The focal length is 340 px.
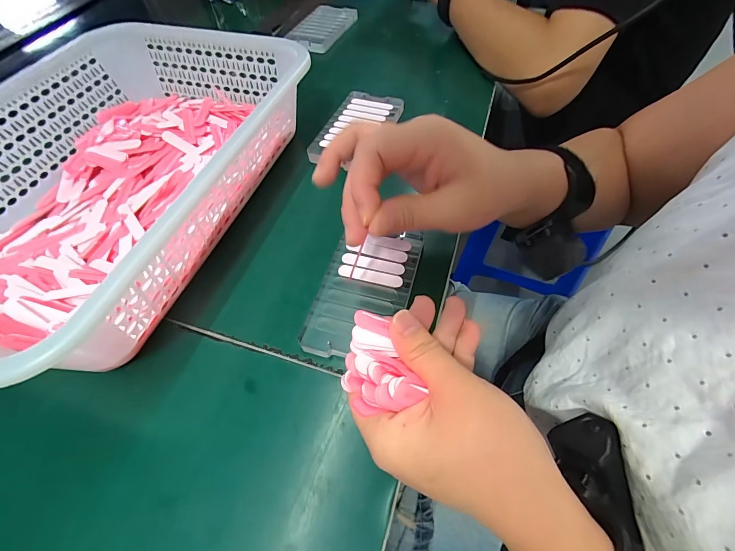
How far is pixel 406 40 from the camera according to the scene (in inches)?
19.75

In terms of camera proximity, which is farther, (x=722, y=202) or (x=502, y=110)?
(x=502, y=110)

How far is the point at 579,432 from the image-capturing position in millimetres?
200

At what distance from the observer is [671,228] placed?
0.20 meters

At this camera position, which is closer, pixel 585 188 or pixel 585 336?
pixel 585 336

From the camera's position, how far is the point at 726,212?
175 millimetres

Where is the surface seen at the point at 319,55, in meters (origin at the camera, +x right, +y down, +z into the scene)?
(-0.069, -0.319, 0.490)

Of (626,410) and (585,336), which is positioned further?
(585,336)

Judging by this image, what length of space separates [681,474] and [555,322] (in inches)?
5.77

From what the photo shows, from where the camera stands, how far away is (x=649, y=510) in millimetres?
170

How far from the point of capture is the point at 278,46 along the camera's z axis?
0.35m

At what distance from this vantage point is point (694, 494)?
145 mm

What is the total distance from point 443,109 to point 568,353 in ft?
1.09

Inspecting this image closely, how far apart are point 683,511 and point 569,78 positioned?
15.53 inches

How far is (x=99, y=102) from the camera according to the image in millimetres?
383

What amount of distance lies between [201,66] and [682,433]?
514 millimetres

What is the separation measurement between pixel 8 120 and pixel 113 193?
114 mm

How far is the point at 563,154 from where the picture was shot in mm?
264

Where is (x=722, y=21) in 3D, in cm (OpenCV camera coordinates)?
(53.2, -38.0, 50.6)

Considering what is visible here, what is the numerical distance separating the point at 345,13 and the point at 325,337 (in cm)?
54.4

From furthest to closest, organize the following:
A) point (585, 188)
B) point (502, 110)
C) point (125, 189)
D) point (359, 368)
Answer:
point (502, 110) → point (125, 189) → point (585, 188) → point (359, 368)

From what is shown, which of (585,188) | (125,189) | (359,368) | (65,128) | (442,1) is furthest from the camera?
(442,1)

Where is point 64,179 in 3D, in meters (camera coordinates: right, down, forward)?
(-0.308, -0.097, 0.343)
